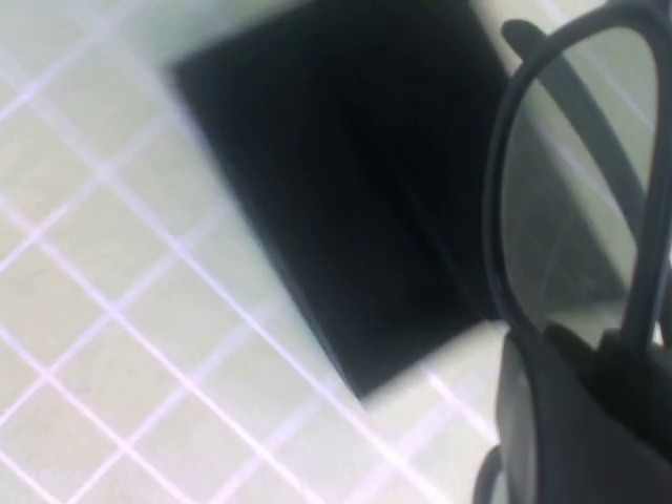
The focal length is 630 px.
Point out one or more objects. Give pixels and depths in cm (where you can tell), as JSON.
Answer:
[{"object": "case", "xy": [347, 190], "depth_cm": 26.9}, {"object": "glasses", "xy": [571, 179]}]

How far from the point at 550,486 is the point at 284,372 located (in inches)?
9.27

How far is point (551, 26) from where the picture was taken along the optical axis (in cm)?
28.8

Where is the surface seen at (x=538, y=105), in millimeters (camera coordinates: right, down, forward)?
(94, -74, 296)

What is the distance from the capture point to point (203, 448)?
0.29 meters

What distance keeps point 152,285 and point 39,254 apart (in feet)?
0.17

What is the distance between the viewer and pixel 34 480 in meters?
0.29

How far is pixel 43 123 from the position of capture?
281 millimetres

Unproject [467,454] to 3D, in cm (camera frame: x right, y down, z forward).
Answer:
(6.4, 9.0, 30.7)

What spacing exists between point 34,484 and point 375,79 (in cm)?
23.6

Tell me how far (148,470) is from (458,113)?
0.21m

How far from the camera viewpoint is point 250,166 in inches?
10.49

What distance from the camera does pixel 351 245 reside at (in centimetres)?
26.9

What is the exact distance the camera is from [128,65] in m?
0.28

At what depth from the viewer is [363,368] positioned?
27.3 centimetres
